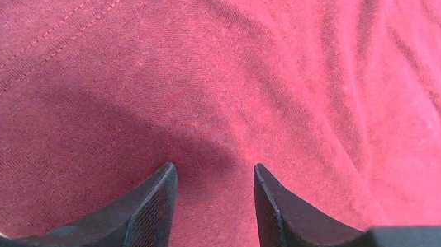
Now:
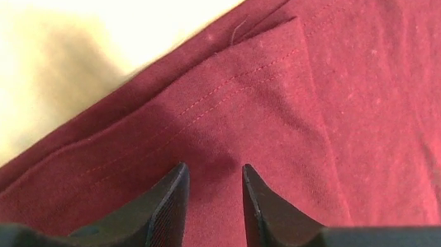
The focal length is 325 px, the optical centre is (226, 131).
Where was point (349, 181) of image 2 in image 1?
[280, 150]
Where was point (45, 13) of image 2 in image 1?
out of view
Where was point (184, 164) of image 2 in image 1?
moved
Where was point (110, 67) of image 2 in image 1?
out of view
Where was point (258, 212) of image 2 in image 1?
on the gripper
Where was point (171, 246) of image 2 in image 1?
on the gripper
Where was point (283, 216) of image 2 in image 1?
on the gripper
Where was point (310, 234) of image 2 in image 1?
on the gripper
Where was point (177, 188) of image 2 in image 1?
on the gripper
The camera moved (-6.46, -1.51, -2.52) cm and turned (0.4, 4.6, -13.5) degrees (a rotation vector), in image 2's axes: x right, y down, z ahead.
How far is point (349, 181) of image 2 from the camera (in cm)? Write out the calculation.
In image 1: (280, 150)
Lens distortion: small
With the camera's turn undone = (280, 150) rotated by (-0.4, -4.6, 13.5) degrees = (248, 161)
Disparity in x = 248 − 349 = -101 px
Pixels from centre = 248 − 226 = 22 px
Depth = (focal length × move right − pixels from centre × move ahead) / disparity = (325 × (-6.46) − 22 × (-2.52)) / (-101) = (-2099.5 − (-55.44)) / (-101) = -2044.06 / (-101) = 20.2 cm
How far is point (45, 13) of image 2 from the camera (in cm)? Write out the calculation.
In image 1: out of view, so can't triangulate
Estimated depth ≈ 11.2 cm
